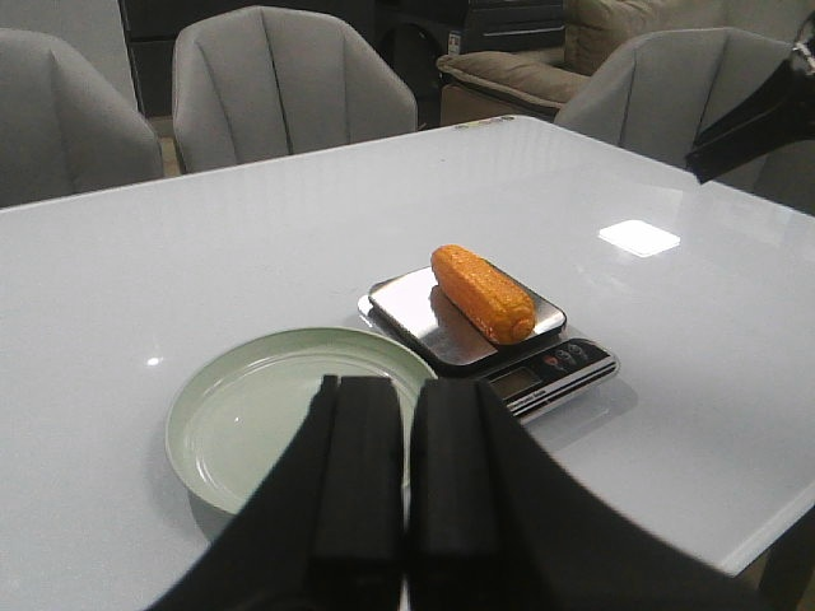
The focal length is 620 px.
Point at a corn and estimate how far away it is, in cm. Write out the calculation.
Location: (485, 293)
Edge pixels: (462, 311), (501, 273)
Apparent size = sqrt((501 - 462)^2 + (311 - 273)^2) = 54 px
Real size ≈ 4.6 cm
Depth = focal length * real size / apparent size = 620 * 4.6 / 54 = 52.8 cm
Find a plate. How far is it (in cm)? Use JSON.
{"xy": [238, 413], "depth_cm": 46.9}
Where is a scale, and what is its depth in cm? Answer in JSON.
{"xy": [539, 372], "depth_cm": 50.1}
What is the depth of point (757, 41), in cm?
110.3
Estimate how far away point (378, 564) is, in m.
0.070
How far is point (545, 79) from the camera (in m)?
1.718
